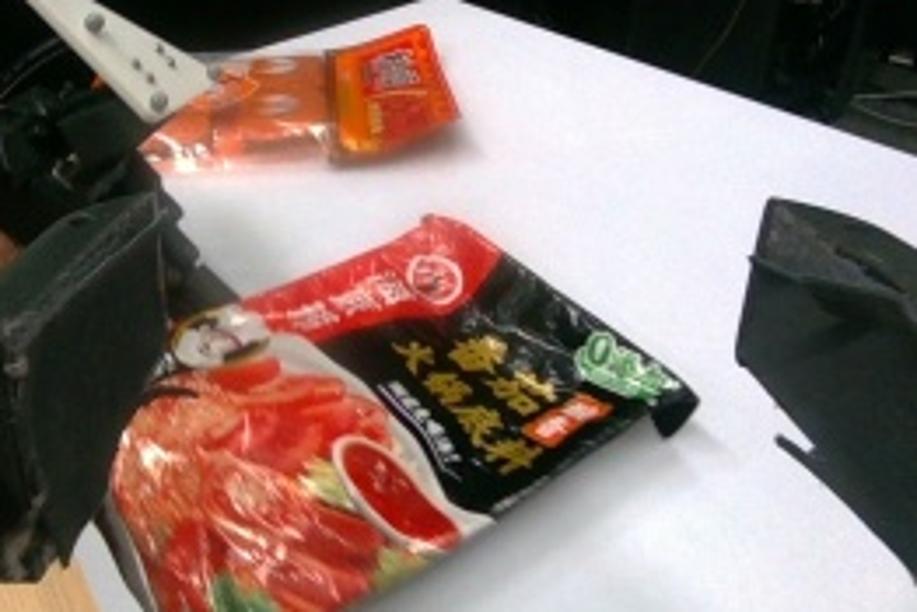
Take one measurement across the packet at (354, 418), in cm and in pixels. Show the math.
Real size: about 19.6 cm
Edges: (131, 535), (571, 305)
Apparent size = sqrt((571 - 131)^2 + (535 - 305)^2) = 496 px
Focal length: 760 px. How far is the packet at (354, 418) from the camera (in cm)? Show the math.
Distance = focal length * real size / apparent size = 760 * 19.6 / 496 = 30.0 cm
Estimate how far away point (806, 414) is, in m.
0.086
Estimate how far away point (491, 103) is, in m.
0.556
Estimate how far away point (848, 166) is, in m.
0.457
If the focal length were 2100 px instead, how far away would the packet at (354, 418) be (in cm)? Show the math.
Distance = focal length * real size / apparent size = 2100 * 19.6 / 496 = 83.0 cm
